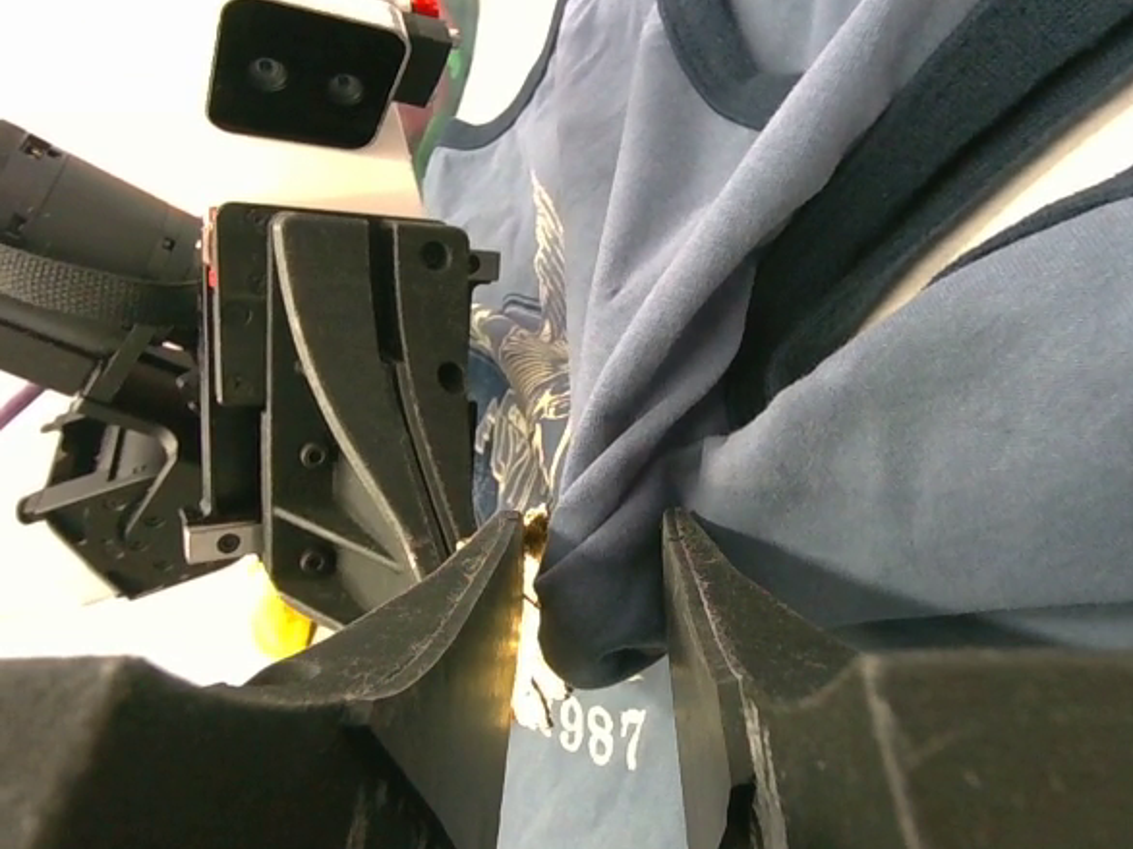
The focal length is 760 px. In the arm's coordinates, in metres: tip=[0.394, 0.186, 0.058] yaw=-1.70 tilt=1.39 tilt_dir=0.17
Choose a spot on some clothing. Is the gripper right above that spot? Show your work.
Clothing: at (639, 561)
Where the gripper would land: (593, 529)
Error right in the picture ≈ 0.004 m
Error up in the picture ≈ -0.007 m
Picture right, in the arm's axes = (cos(yaw), sin(yaw)) = (cos(-1.70), sin(-1.70)) = (-0.129, -0.992)
Picture up, in the arm's axes = (-sin(yaw), cos(yaw)) = (0.992, -0.129)
Move = error right × picture right + error up × picture up = 0.004 × (-0.129, -0.992) + (-0.007) × (0.992, -0.129) = (-0.007, -0.003) m
Goal = tip + move = (0.394, 0.186) + (-0.007, -0.003) = (0.387, 0.183) m
Distance to move = √((-0.007)² + (-0.003)²) = 0.008 m
Lined up (within 0.02 m)? 0.008 < 0.02, so yes
